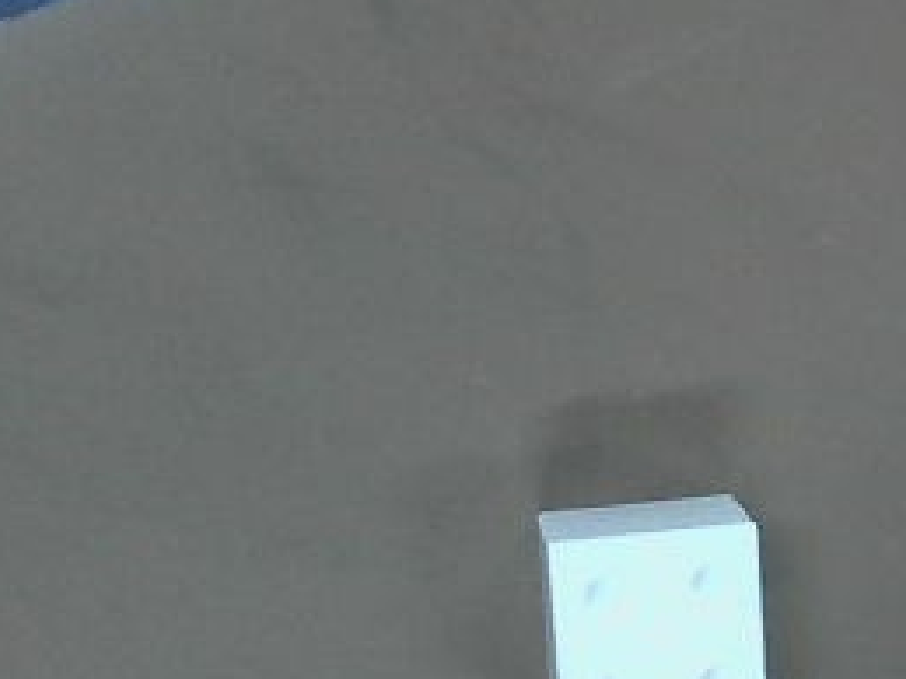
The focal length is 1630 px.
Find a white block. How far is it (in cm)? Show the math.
Position in the image: (655, 582)
Edges: (552, 628), (761, 607)
Span in pixels = sqrt((761 - 552)**2 + (628 - 607)**2) = 210 px
Real span ~ 3.1 cm
Depth = focal length * real span / span in pixels = 1630 * 3.1 / 210 = 24.1 cm
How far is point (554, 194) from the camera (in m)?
0.250
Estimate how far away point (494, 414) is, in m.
0.255
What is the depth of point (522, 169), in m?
0.249
